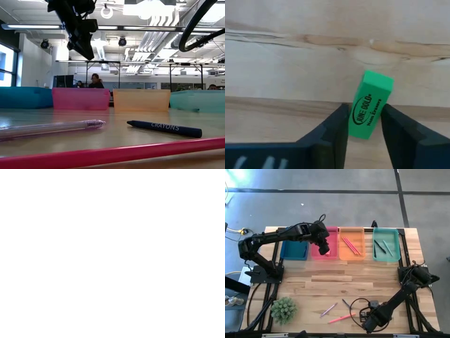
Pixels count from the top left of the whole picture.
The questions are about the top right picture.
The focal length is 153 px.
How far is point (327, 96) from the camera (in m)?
0.098
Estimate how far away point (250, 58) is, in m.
0.088
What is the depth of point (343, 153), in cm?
8.1
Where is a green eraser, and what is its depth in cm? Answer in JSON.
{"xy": [369, 105], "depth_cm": 9.6}
